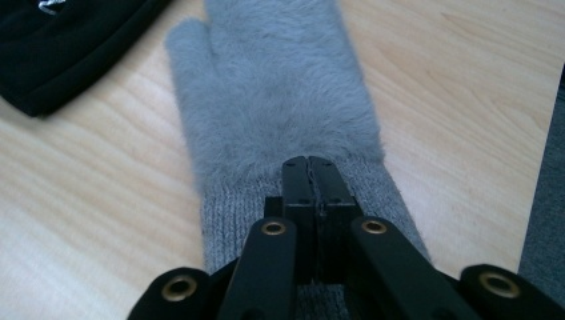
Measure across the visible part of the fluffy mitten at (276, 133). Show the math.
Actual span: about 9.4 cm
Opposite edges: (190, 149), (375, 116)
Span in the image = sqrt((375 - 190)^2 + (149 - 116)^2) = 188 px
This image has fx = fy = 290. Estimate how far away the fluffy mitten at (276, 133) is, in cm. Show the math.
Distance = focal length * actual span / span in the image = 290 * 9.4 / 188 = 14.5 cm
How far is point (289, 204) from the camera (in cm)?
7.9
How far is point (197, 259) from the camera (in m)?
0.119
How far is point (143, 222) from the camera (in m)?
0.131
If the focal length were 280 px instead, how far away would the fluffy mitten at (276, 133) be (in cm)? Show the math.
Distance = focal length * actual span / span in the image = 280 * 9.4 / 188 = 14.0 cm
